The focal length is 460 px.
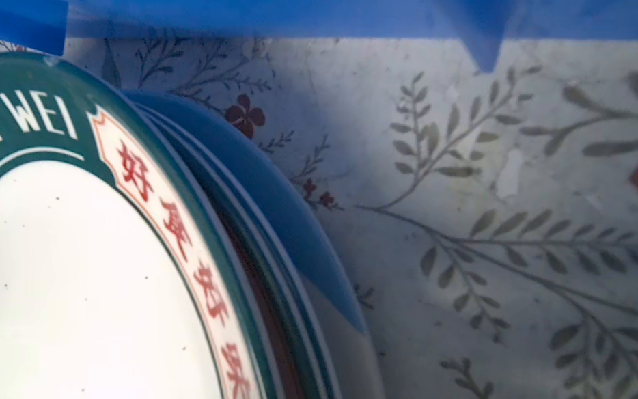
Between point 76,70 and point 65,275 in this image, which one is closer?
point 76,70

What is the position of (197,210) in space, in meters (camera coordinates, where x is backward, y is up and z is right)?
(-0.085, -0.002, -0.024)

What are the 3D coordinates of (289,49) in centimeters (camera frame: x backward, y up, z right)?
(-13.9, 4.1, -1.0)

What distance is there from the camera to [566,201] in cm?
11.0

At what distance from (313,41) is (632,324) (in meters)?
0.10

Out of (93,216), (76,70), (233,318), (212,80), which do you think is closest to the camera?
(233,318)

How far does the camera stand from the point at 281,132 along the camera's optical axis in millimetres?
140

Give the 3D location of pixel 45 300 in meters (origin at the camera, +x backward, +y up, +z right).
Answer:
(-0.146, -0.033, -0.097)

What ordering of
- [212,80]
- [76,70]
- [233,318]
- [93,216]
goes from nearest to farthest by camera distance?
[233,318] → [76,70] → [93,216] → [212,80]

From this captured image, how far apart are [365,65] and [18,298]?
141 millimetres

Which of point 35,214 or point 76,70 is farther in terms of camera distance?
point 35,214

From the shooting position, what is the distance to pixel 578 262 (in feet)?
0.36

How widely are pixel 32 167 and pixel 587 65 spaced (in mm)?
148

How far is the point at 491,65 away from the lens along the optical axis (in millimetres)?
116

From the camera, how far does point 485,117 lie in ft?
0.38

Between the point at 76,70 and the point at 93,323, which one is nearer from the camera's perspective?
the point at 76,70

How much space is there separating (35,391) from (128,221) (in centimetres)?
8.6

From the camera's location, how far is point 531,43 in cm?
11.3

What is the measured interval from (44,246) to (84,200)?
29 mm

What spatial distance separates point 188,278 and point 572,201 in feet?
0.28

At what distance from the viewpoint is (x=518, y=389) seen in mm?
113

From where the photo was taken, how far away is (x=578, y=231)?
10.9 cm

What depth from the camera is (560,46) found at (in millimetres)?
111
